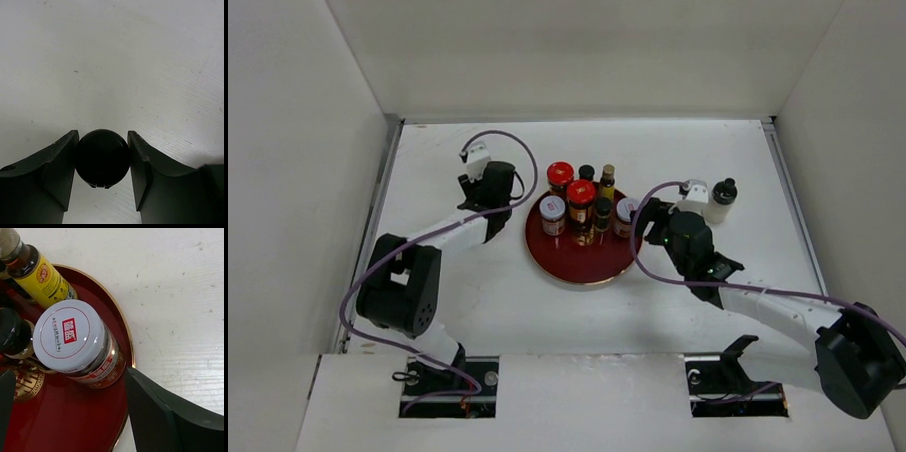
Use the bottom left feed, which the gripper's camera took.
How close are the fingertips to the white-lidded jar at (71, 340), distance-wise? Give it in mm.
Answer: Approx. 56 mm
